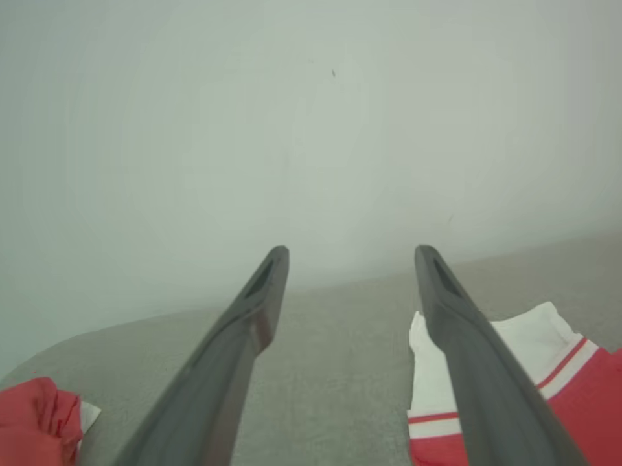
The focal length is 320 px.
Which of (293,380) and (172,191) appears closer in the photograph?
(293,380)

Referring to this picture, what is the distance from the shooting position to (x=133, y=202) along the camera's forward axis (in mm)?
489

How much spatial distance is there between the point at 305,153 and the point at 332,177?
0.06 m

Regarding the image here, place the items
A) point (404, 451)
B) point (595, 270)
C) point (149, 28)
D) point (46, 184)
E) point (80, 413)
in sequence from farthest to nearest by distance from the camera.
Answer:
1. point (46, 184)
2. point (149, 28)
3. point (595, 270)
4. point (80, 413)
5. point (404, 451)

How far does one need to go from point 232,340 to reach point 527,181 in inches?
24.31

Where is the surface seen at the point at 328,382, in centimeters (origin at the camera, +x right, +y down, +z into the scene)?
(1.4, 12.5, 25.6)

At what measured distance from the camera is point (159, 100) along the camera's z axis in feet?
1.44

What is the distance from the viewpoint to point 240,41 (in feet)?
1.38

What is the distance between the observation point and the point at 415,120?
47.3cm

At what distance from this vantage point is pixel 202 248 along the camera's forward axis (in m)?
0.53

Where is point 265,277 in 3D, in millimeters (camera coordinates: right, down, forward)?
(-13, 13, 95)

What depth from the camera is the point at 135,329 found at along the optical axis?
15.78 inches

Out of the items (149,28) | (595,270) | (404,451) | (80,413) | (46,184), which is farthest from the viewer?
(46,184)

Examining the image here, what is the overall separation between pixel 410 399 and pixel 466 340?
19.1cm

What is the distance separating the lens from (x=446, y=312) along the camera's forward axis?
0.260 feet

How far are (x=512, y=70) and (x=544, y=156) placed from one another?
164 mm

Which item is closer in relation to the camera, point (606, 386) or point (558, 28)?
point (606, 386)

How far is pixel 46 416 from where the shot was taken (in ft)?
0.76

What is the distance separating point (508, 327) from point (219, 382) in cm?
29.8

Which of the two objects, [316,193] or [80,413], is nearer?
[80,413]

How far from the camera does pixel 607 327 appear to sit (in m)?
0.25

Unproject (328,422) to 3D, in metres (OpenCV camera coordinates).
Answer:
(0.012, 0.140, 0.223)

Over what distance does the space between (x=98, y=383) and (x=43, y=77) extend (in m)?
0.38
